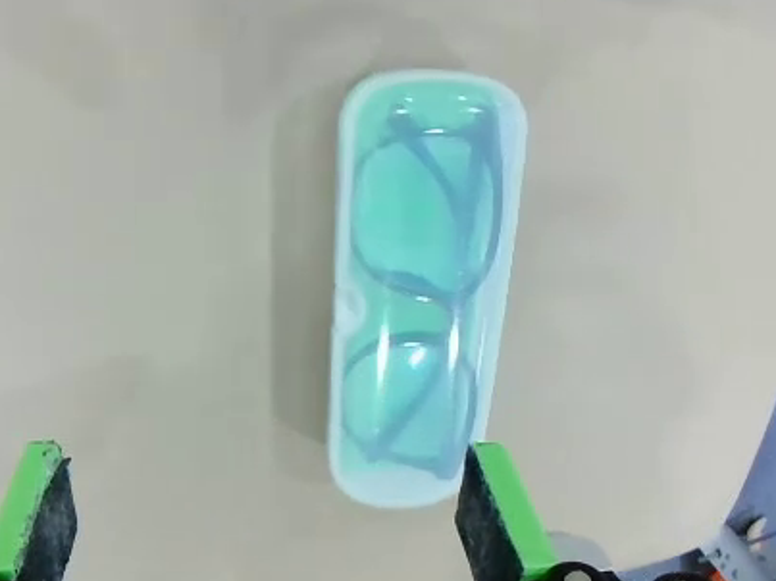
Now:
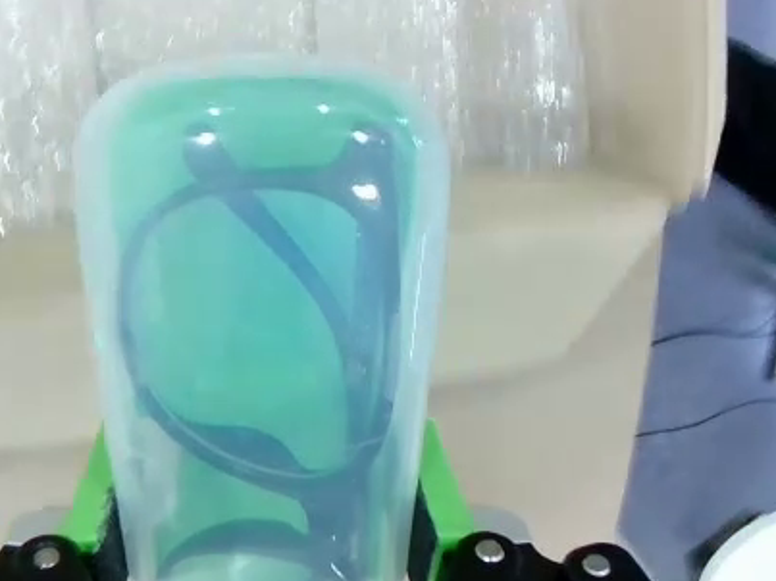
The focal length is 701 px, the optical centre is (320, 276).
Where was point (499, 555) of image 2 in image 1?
on the gripper
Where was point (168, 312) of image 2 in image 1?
moved
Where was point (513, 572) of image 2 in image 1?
on the gripper
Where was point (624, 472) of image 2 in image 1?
out of view
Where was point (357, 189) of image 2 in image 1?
moved
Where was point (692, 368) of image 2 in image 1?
hidden
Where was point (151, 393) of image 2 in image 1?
moved
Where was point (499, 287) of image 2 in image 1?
out of view
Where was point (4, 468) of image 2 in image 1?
out of view
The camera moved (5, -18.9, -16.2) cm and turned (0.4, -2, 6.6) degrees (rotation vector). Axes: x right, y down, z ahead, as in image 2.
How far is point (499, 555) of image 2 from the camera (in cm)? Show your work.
Match in image 1: it moves with the camera, so can't triangulate
Estimated depth ≈ 10.1 cm
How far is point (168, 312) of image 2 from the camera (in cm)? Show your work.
Match in image 1: it moved, so can't triangulate
Estimated depth ≈ 10.8 cm
